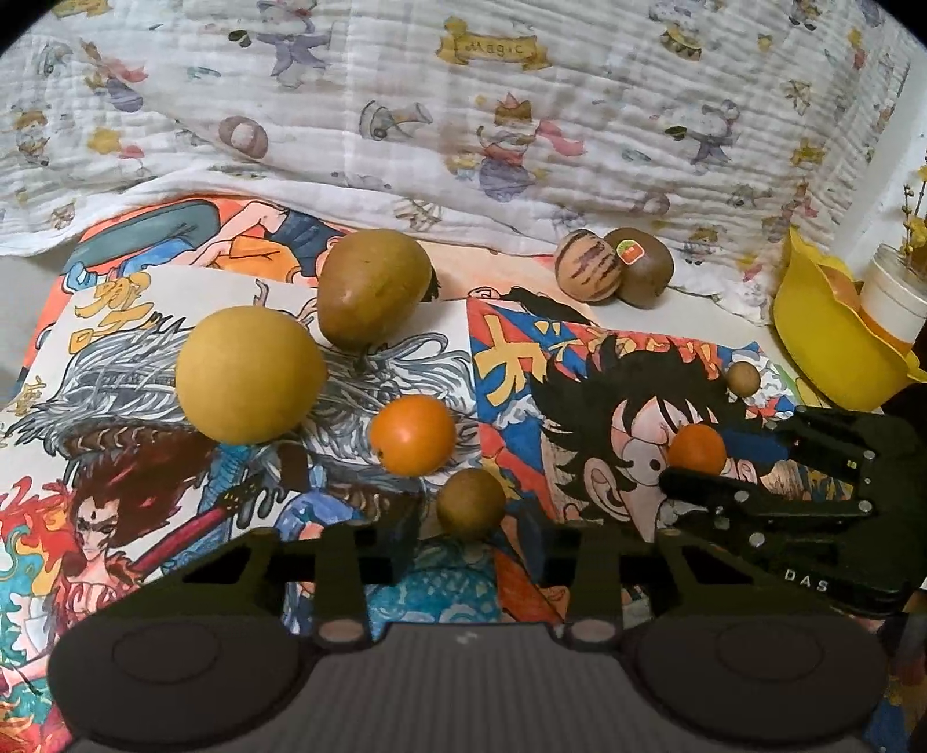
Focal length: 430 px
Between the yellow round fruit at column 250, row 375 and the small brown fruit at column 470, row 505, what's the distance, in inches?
~3.7 inches
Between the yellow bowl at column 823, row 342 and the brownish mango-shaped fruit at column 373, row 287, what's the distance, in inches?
~15.1 inches
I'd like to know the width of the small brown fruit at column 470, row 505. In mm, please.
~27 millimeters
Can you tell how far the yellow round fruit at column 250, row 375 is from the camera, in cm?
~14.2 centimeters
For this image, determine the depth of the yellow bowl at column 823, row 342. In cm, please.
~29.1 centimeters
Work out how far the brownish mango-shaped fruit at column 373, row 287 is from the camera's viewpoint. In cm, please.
~19.4 centimeters
